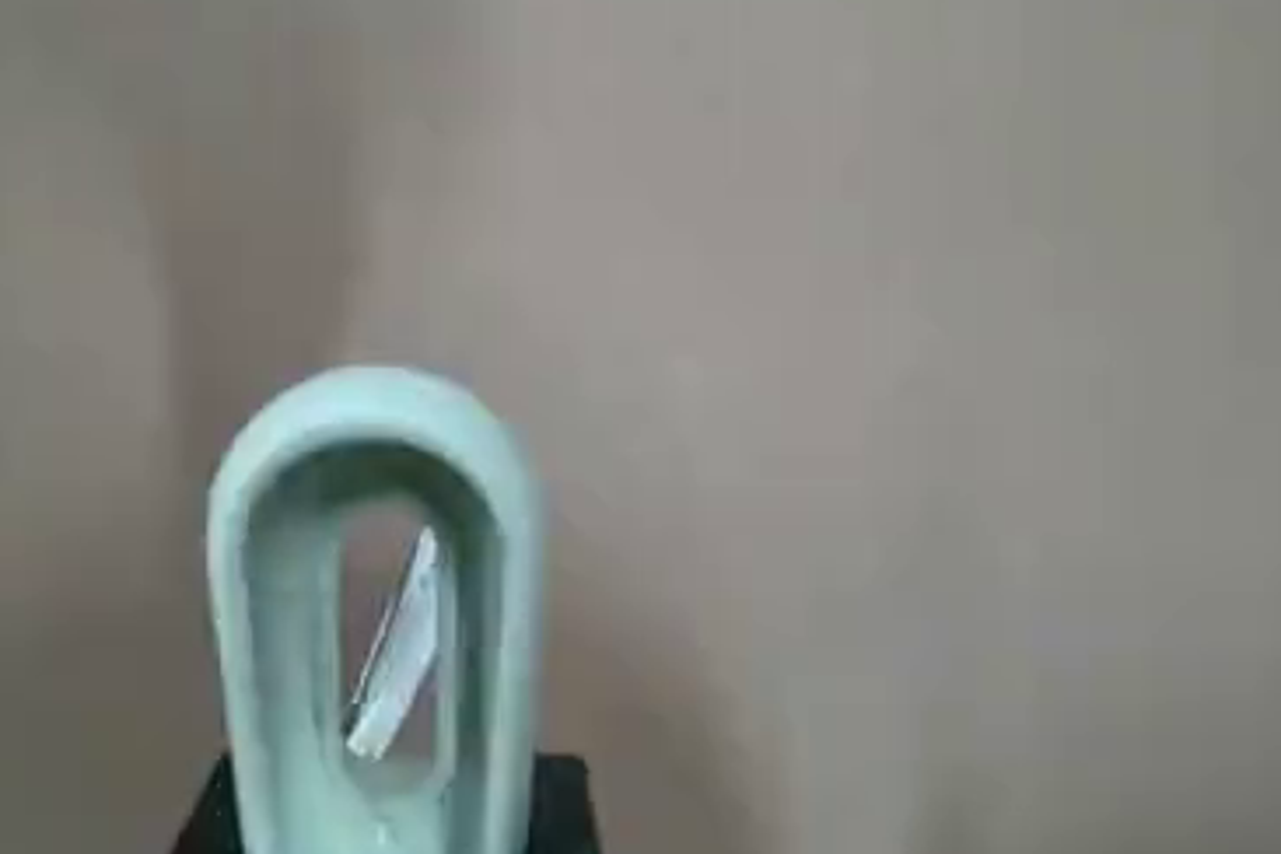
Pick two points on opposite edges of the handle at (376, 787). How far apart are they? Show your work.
Physical span ≈ 2.8 cm
Edges: (239, 787), (526, 787)
Span in the image = 526 - 239 = 287 px
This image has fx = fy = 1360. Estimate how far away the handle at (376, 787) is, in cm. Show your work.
Distance from the camera = focal length × physical span / span in the image = 1360 × 2.8 / 287 = 13.3 cm
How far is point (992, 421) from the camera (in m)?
0.29
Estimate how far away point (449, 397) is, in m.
0.12
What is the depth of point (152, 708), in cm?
29.5
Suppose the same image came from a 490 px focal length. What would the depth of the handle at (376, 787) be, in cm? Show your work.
Distance from the camera = focal length × physical span / span in the image = 490 × 2.8 / 287 = 4.8 cm
